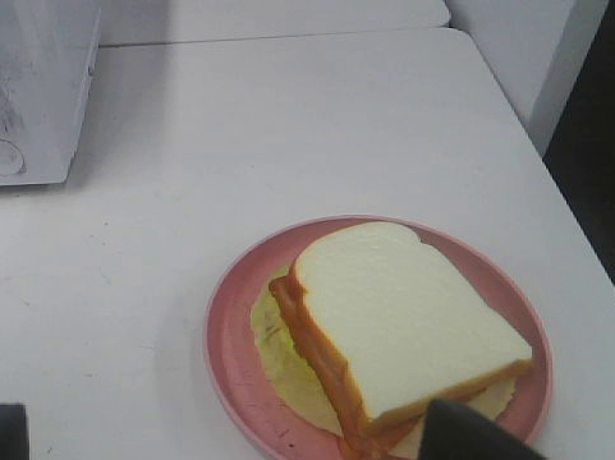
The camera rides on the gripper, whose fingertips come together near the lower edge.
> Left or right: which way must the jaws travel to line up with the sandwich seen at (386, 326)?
Right, that's it.
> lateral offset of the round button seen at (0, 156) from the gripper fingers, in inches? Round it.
From here, 7 in to the left.
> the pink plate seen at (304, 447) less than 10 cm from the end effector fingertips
No
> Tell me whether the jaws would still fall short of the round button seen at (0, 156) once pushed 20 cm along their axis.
Yes
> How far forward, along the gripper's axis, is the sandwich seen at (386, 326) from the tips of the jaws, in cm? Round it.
23 cm.
